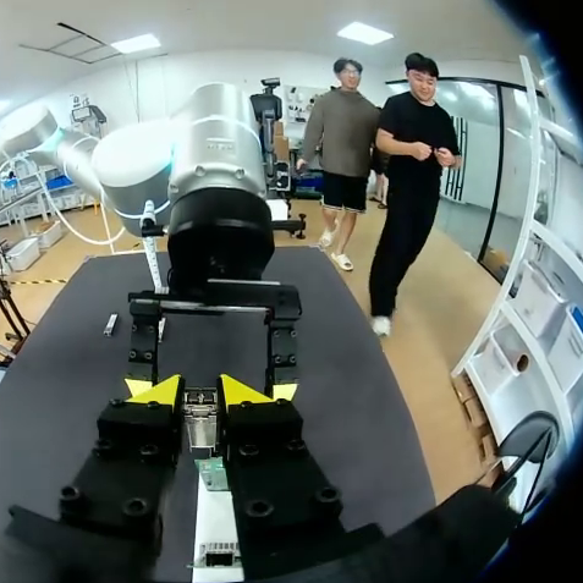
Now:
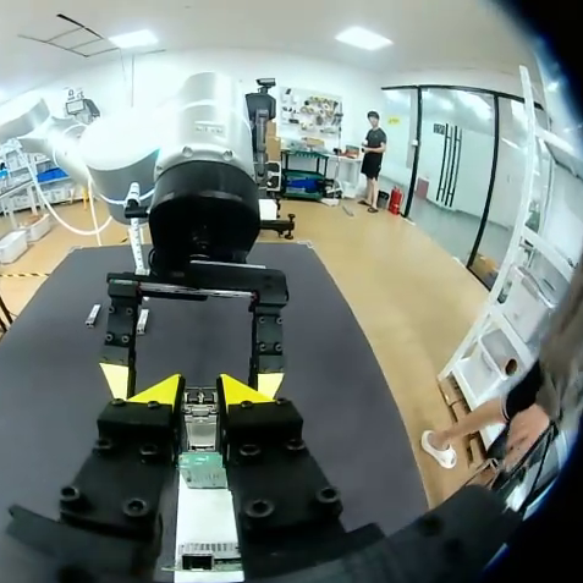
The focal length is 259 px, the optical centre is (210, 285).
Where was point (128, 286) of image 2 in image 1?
[149, 305]
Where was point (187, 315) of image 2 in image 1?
[203, 323]
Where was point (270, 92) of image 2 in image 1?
[275, 92]
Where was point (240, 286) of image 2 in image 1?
[255, 302]
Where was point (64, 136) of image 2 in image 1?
[73, 149]
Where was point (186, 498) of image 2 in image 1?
[205, 500]
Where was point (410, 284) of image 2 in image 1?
[421, 280]
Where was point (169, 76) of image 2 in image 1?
[173, 79]
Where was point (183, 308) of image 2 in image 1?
[199, 316]
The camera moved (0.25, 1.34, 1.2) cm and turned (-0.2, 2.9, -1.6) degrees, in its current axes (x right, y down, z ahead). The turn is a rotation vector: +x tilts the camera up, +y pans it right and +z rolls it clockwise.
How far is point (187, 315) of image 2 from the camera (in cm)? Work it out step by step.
Match in image 1: (203, 323)
Lens distortion: small
Corrected for the turn = (203, 323) rotated by (0.2, -2.9, 1.6) degrees = (189, 322)
Disparity in y = 322 − 315 = 7 px, too small to triangulate
Depth by eye ≈ 44.4 cm
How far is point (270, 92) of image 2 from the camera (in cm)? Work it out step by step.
Match in image 1: (275, 92)
Lens distortion: too large to triangulate
Depth by eye ≈ 288.8 cm
